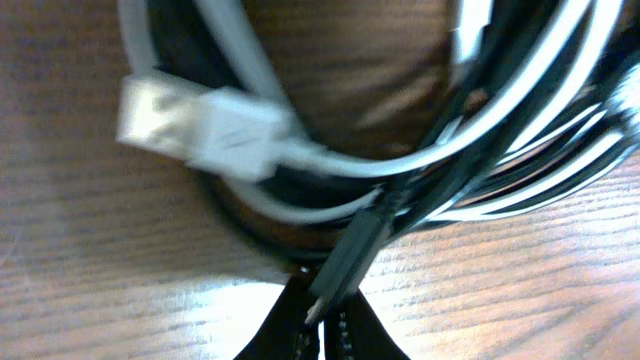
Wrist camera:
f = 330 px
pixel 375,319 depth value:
3 inches.
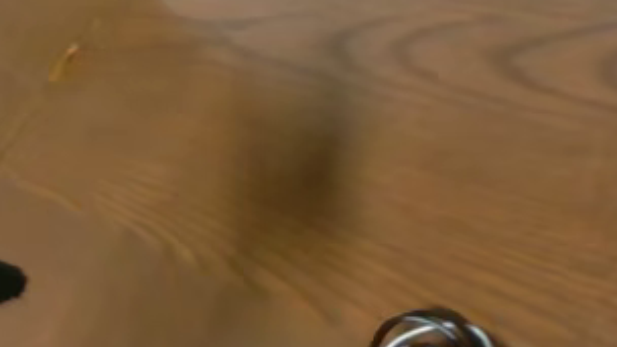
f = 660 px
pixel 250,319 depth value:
21 inches.
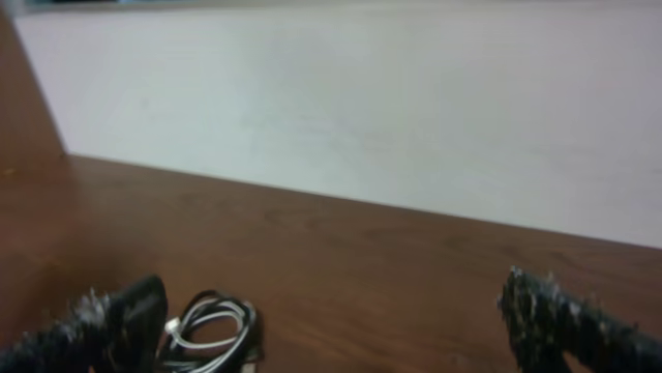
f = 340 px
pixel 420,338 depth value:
15 inches.
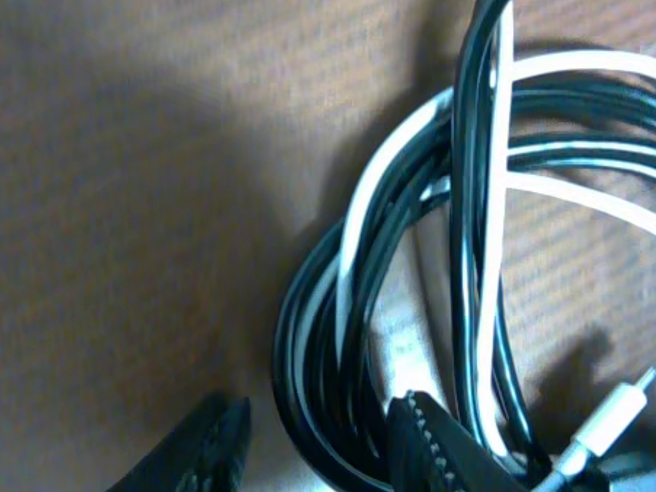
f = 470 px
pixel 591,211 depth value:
5 inches.
